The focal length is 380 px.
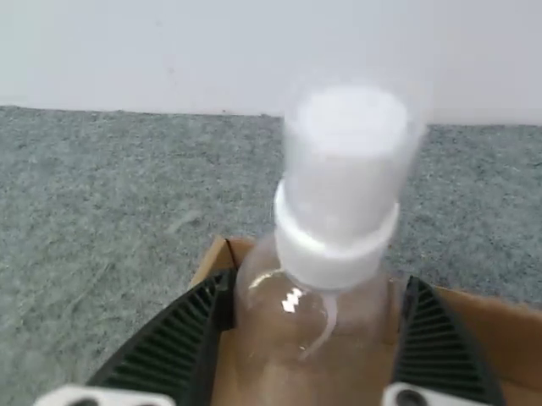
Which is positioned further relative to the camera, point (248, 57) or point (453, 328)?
point (248, 57)

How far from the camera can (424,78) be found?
288 mm

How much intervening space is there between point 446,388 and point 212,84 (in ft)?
0.903

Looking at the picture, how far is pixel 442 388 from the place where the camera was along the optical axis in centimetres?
8.0

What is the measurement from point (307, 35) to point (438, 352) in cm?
23.7

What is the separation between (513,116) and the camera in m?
0.303

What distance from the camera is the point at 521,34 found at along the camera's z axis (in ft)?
0.836

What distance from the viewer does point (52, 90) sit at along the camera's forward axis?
32.1cm

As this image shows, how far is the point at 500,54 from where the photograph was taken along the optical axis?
268 mm

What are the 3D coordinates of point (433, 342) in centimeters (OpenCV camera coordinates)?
(3.7, 3.4, 9.3)

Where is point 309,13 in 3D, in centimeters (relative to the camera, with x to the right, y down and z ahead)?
(2.1, -12.7, 25.7)

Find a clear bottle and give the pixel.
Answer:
(314, 338)

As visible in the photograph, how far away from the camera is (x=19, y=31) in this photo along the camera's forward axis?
27.7 centimetres

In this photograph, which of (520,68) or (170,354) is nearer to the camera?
(170,354)

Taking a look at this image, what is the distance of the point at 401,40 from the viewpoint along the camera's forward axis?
0.266 metres

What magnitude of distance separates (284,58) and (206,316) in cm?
22.8

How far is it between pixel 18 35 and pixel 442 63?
0.311 m
